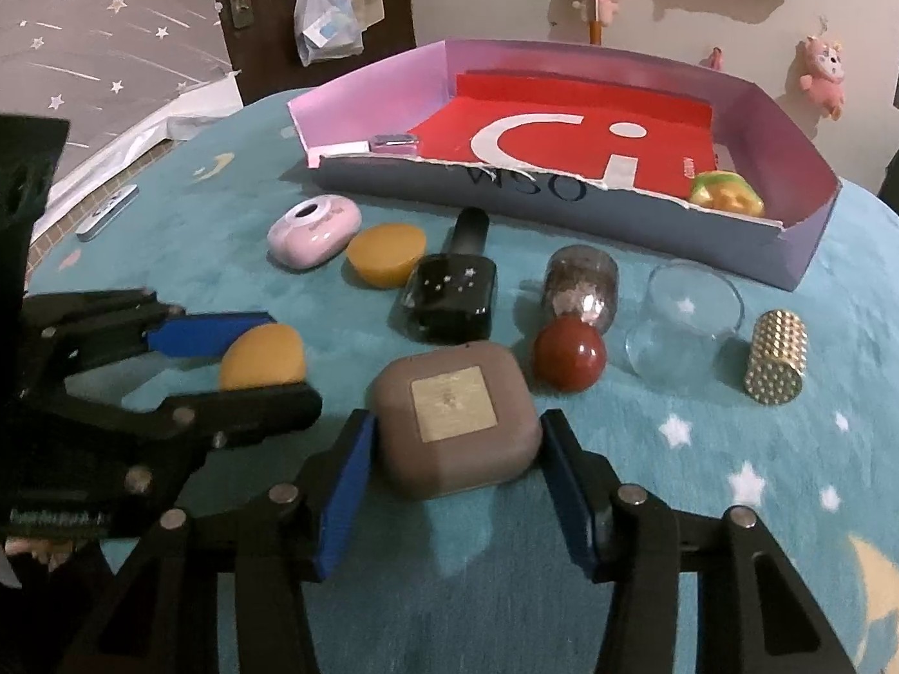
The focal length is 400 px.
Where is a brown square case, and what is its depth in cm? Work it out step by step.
Location: (454, 418)
Endpoints: (378, 436), (532, 401)
Span in pixels = √((532 - 378)² + (436 - 401)²) = 158 px
True span ≈ 4.7 cm
Distance from the camera = focal length × true span / span in pixels = 400 × 4.7 / 158 = 11.9 cm
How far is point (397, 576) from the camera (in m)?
0.097
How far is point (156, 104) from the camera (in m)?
0.513
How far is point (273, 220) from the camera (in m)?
0.240
